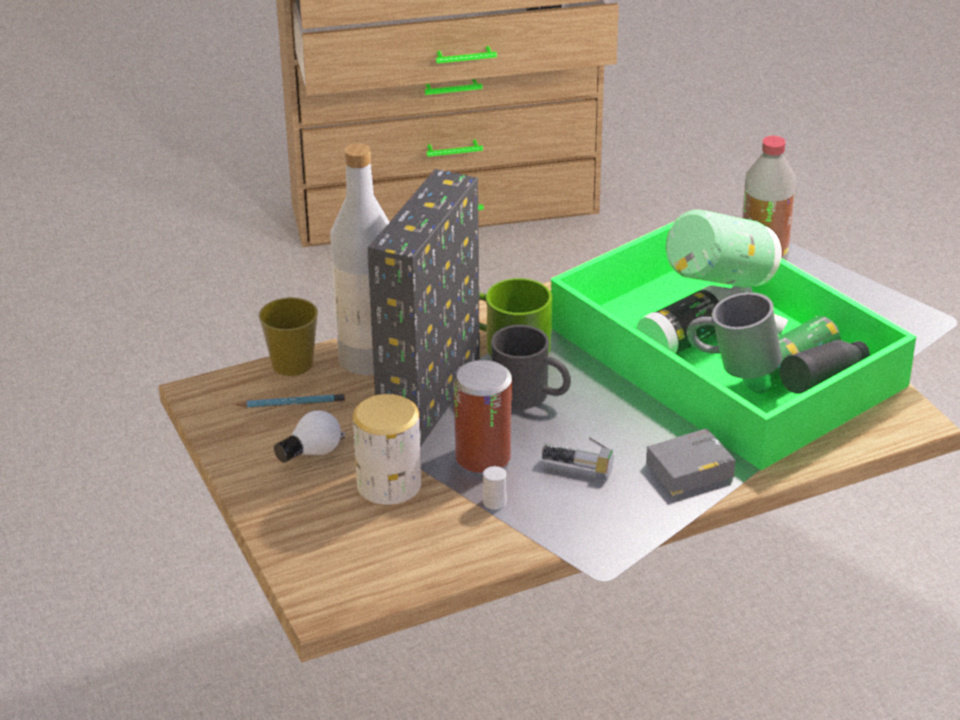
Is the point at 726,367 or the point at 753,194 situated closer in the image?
the point at 726,367

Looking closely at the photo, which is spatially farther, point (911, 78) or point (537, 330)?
point (911, 78)

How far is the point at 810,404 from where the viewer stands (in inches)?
88.04

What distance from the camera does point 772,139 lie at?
251.0 centimetres

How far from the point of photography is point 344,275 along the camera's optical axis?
7.598ft

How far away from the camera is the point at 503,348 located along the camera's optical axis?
2353 millimetres

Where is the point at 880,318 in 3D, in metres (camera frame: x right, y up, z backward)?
(0.493, 0.051, -2.353)

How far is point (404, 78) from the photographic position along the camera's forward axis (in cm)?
348.7

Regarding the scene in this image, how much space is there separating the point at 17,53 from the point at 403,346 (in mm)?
2648

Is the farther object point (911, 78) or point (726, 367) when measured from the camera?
point (911, 78)

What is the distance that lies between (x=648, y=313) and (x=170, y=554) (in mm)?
1003

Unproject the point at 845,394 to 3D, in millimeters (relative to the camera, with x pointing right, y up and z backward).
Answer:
(435, -41, -2276)

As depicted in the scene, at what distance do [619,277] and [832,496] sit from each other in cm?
85.9

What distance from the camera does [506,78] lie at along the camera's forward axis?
145.08 inches

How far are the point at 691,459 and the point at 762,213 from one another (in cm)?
46.8

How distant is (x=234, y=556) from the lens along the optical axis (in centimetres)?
307.8

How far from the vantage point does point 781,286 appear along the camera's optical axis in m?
2.473

